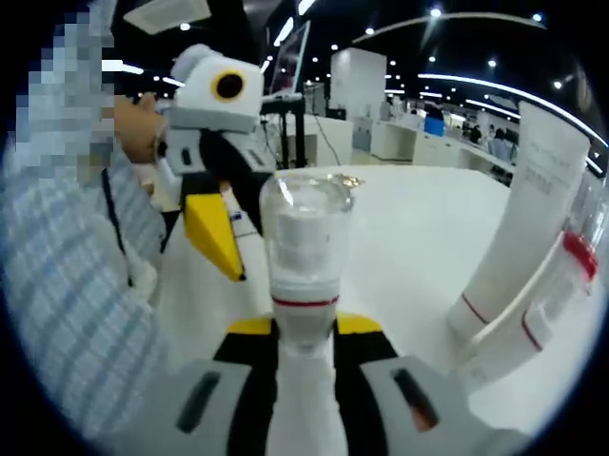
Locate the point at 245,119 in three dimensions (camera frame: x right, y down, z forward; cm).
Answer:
(-5.1, -9.1, 14.6)

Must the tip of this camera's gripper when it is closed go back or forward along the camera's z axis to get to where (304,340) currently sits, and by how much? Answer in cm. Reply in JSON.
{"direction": "back", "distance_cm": 3.4}

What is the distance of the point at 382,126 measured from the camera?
297.8 centimetres

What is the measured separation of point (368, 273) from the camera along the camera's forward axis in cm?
20.3

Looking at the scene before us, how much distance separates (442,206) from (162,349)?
19.65 inches

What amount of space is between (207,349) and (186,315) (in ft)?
0.134

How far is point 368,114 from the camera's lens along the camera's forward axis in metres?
3.507

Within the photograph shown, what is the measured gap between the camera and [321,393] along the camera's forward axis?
10.1 cm

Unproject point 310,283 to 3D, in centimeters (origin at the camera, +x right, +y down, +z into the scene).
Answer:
(0.2, 2.3, 7.6)

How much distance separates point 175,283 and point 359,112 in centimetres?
428.5

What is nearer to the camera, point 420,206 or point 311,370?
point 311,370

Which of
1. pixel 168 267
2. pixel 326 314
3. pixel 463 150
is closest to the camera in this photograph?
pixel 326 314

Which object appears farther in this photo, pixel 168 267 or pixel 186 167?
pixel 168 267

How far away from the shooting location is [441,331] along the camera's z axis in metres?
0.133

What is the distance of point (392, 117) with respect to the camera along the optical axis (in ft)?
9.765

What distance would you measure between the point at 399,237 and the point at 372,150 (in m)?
3.542

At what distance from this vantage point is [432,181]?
0.456 m

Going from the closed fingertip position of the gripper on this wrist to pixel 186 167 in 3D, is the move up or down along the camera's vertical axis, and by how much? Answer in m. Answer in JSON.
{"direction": "up", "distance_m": 0.092}

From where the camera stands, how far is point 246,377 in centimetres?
5.3

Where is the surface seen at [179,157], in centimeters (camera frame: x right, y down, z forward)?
(-8.3, -4.6, 10.6)

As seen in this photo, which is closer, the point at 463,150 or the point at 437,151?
the point at 463,150

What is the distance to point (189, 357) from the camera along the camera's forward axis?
4.40 inches

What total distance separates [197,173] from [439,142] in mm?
2756

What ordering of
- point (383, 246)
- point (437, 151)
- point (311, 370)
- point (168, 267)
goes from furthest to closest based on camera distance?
point (437, 151)
point (383, 246)
point (168, 267)
point (311, 370)

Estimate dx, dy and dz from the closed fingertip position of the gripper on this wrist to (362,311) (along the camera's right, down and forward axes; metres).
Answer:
(0.039, 0.021, 0.035)

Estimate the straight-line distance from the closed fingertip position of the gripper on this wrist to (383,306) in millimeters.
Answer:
75

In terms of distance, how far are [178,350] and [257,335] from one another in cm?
10.1
